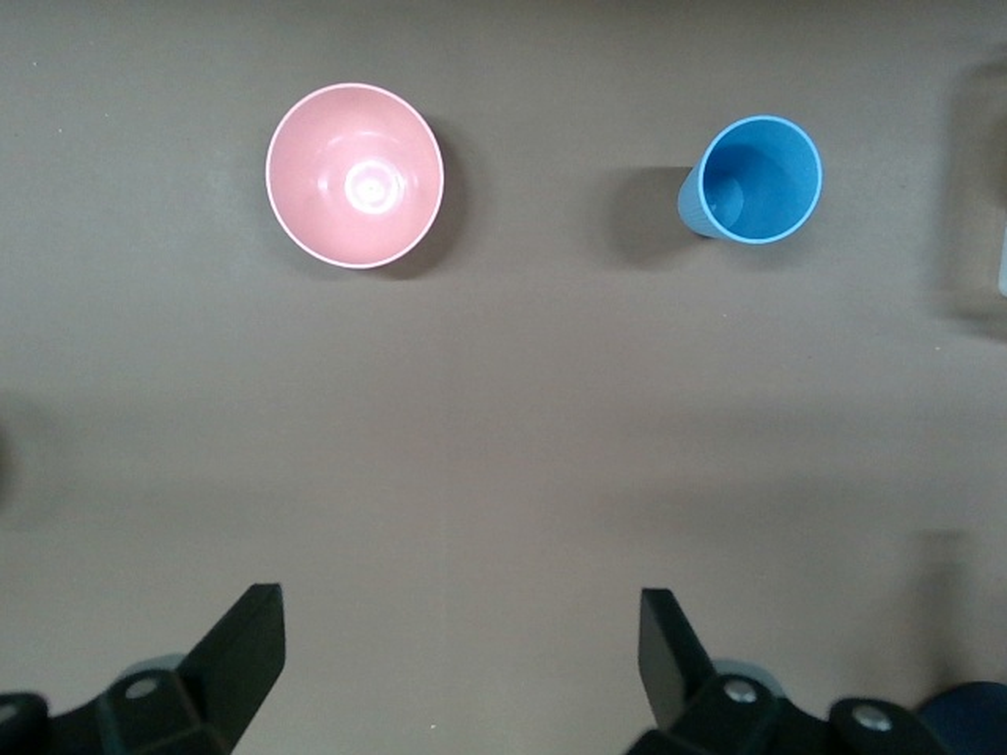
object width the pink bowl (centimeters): 13.5
